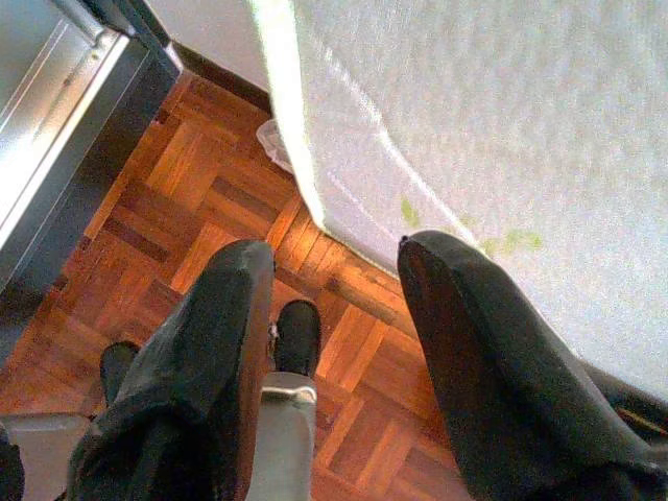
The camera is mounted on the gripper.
Q1. Is pixel (243, 227) less than 50 cm out from the lens?
A1. No

Q2. Work out how far pixel (10, 324) is from pixel (341, 303). Reply in plain English.
A2. I get 54.5 cm.

Q3. Ranking pixel (573, 86) and pixel (29, 208) by distance from the camera, which comes out farther? Reply in plain English.
A3. Pixel (29, 208) is further away.

Q4. I want to know how far pixel (573, 86) is from pixel (29, 208). Reply in plain English.
A4. I'd say 73.5 cm.

Q5. Tell me the distance from the viewpoint to pixel (361, 386). Reply in plain English.
A5. Looks like 70.6 cm.

Q6. How far off is pixel (341, 303) from whoever took this picture? Reply in plain English.
A6. The camera is 71.6 cm from pixel (341, 303).

